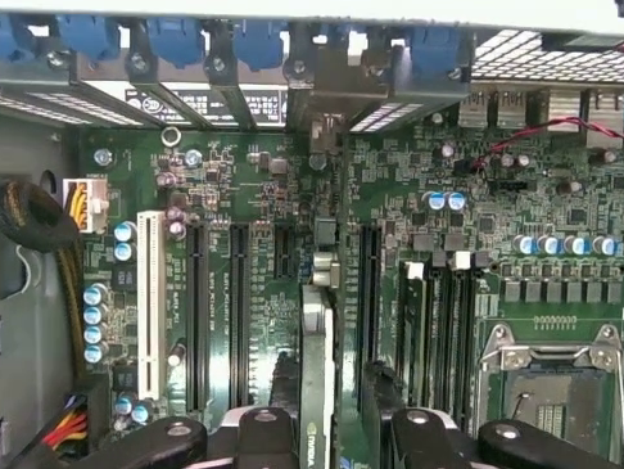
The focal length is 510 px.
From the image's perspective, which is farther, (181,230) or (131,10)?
(181,230)

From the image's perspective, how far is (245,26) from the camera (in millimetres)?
113

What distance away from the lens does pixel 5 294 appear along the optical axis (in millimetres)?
186

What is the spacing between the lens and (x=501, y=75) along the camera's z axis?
198 millimetres

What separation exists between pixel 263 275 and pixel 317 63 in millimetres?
133

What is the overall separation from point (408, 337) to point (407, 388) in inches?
1.05

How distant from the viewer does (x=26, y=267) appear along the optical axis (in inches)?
7.75

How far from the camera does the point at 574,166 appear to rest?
24.6 centimetres

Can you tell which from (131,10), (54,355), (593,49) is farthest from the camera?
(54,355)

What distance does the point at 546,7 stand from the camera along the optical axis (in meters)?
0.089

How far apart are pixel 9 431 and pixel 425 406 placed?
180 mm

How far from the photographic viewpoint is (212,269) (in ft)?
0.789

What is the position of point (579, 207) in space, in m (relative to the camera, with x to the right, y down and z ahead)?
(0.132, -0.013, 0.248)

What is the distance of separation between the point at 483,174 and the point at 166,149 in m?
0.151

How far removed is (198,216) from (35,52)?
0.400 ft

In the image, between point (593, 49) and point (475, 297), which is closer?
point (593, 49)

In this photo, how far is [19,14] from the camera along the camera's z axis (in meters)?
0.115

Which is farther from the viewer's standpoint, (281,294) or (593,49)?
(281,294)

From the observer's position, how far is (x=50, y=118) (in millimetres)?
196

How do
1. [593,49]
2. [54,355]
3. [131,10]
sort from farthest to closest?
[54,355] → [593,49] → [131,10]

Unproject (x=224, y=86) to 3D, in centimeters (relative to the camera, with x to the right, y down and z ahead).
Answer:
(-2.3, -3.8, 13.0)

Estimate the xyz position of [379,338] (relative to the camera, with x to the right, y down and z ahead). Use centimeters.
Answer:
(3.3, 5.0, 24.6)
